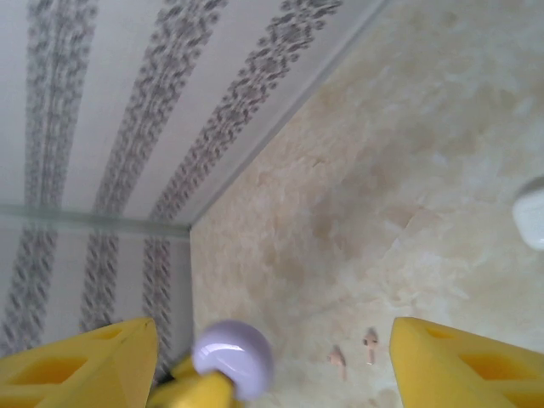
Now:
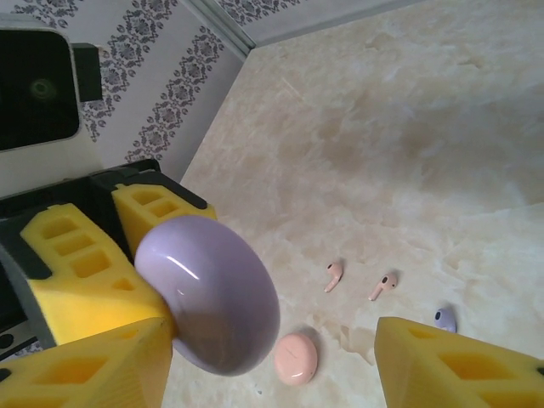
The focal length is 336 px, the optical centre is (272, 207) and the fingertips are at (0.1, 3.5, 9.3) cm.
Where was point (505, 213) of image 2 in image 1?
[397, 242]
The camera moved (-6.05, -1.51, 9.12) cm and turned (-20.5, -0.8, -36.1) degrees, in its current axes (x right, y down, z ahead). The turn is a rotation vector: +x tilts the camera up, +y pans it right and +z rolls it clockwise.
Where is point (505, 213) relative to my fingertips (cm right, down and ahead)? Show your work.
In image 1: (397, 242)
Lens distortion: small
With the camera's turn undone = (397, 242) rotated by (20.5, 0.8, 36.1) degrees = (393, 197)
Disparity in x = 393 - 505 = -112 px
Pixels from centre = 393 - 272 = 121 px
Depth = (focal length · move right - pixels from centre · move ahead) / disparity = (336 · (-6.05) - 121 · 9.12) / (-112) = (-2032.8 - 1103.52) / (-112) = -3136.32 / (-112) = 28.0 cm
Right of the camera ≈ 19.8 cm
Down from the camera ≈ 0.5 cm
Offset = (right, down, depth) - fingertips = (19.8, 0.5, 28.0) - (0.1, 3.5, 9.3) = (19.7, -3.0, 18.7) cm
Between the fingers? no
